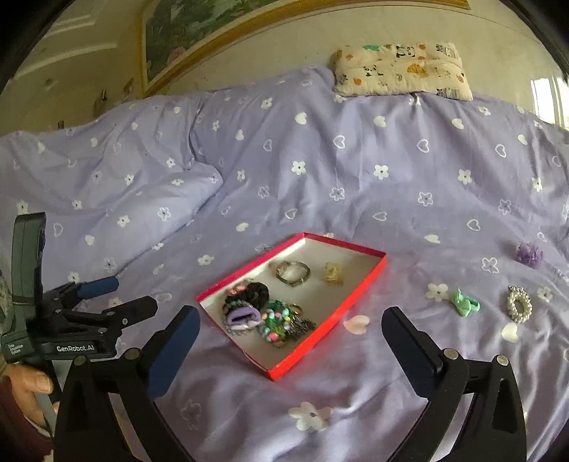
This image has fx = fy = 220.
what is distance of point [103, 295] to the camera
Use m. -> 0.400m
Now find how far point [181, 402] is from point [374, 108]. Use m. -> 0.759m
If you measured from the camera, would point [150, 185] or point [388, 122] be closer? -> point [388, 122]
